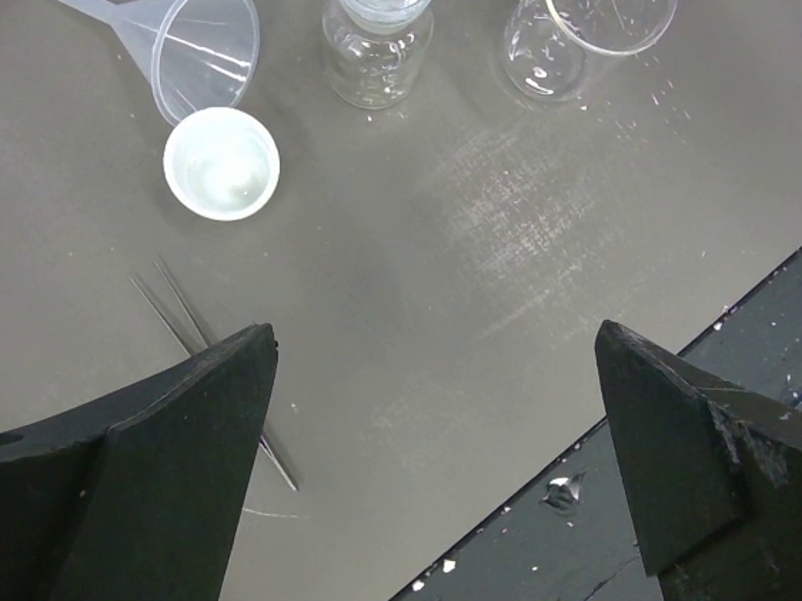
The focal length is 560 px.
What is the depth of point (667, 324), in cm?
29.3
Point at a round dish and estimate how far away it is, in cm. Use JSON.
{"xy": [221, 162], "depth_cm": 23.3}
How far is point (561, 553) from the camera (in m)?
0.276
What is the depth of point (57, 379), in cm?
24.5
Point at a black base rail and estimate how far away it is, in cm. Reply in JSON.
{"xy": [765, 351], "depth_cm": 30.0}
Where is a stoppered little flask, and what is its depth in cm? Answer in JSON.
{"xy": [380, 9], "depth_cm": 18.7}
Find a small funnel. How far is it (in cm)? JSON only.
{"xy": [194, 30], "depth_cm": 23.2}
